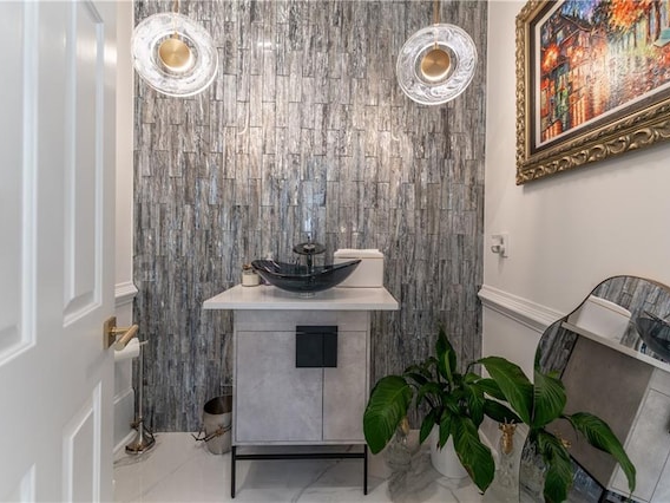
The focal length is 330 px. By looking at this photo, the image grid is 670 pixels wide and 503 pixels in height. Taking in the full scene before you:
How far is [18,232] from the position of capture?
1.88 ft

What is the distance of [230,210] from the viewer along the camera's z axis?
205 centimetres

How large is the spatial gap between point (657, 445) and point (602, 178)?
2.81 ft

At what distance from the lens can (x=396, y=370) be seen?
82.0 inches

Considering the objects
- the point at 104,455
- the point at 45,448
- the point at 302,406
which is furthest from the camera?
the point at 302,406

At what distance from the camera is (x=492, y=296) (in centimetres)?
192

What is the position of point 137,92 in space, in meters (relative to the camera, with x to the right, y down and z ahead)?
(-1.18, -0.95, 2.01)

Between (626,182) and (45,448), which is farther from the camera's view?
(626,182)

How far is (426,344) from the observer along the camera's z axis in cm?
208

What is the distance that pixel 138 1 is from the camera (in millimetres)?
2005

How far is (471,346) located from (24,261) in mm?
2149

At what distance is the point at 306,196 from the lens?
2.06 m

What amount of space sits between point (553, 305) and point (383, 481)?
122 centimetres

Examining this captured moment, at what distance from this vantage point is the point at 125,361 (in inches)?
77.2

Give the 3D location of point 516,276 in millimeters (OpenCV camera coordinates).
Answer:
(967, 135, 1717)

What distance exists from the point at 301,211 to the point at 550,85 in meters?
1.41

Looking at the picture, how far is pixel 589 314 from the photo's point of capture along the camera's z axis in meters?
1.18

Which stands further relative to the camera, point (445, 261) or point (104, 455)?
point (445, 261)

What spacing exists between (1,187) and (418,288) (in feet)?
6.23

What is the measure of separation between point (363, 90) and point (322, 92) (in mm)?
257

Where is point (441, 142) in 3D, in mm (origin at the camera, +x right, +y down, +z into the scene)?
(679, -689, 2054)

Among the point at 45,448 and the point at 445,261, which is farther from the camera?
the point at 445,261

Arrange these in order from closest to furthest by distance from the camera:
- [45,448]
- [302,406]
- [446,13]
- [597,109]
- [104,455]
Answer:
[45,448] < [104,455] < [597,109] < [302,406] < [446,13]
